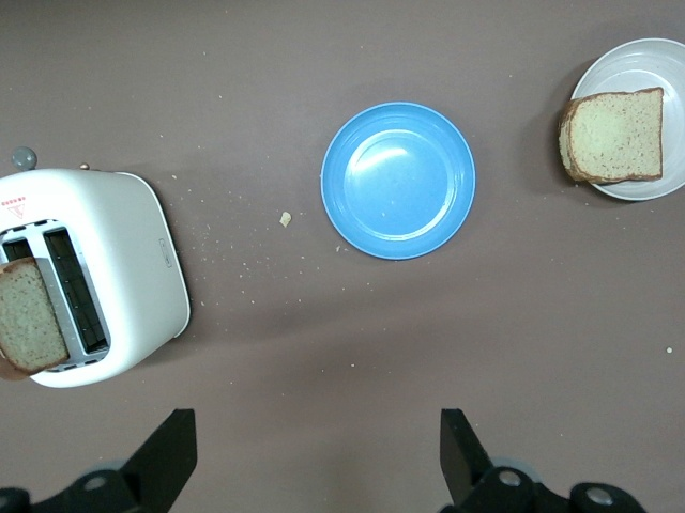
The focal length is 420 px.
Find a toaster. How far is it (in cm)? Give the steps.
Location: (93, 229)
Edges: (65, 169), (119, 373)
Size in the image = √((119 − 65)² + (373 − 169)²) = 211 px
True size ≈ 21.3 cm
Depth = focal length × true size ÷ size in the image = 420 × 21.3 ÷ 211 = 42.4 cm
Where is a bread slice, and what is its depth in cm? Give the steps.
Location: (610, 130)
Edges: (611, 93), (611, 182)
Size in the image = 182 − 93 = 89 px
True size ≈ 10.8 cm
Depth = focal length × true size ÷ size in the image = 420 × 10.8 ÷ 89 = 51.0 cm
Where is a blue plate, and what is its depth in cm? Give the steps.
Location: (398, 171)
Edges: (398, 103), (398, 259)
Size in the image = 259 − 103 = 156 px
True size ≈ 19.9 cm
Depth = focal length × true size ÷ size in the image = 420 × 19.9 ÷ 156 = 53.6 cm
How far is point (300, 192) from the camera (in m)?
0.554
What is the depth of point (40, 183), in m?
0.393
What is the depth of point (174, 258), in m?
0.546
